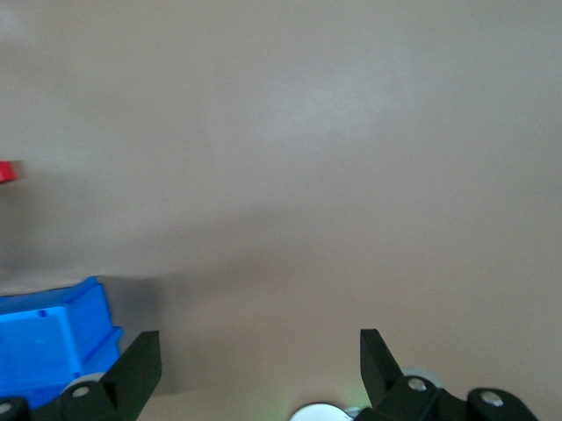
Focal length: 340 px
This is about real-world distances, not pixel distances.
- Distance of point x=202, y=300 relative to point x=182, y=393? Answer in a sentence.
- Measured point to point, point x=182, y=393 and point x=202, y=300 are 22.5 cm apart.
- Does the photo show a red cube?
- Yes
